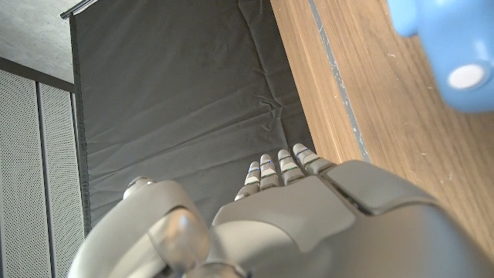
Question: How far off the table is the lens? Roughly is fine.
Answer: Around 12cm

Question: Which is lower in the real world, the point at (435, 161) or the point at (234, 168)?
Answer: The point at (435, 161)

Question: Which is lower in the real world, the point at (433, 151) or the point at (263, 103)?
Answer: The point at (433, 151)

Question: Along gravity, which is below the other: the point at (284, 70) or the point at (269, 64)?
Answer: The point at (284, 70)

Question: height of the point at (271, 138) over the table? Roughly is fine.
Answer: Around 11cm

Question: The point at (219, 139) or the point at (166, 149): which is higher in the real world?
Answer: The point at (166, 149)

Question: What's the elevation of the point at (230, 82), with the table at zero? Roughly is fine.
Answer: Around 20cm

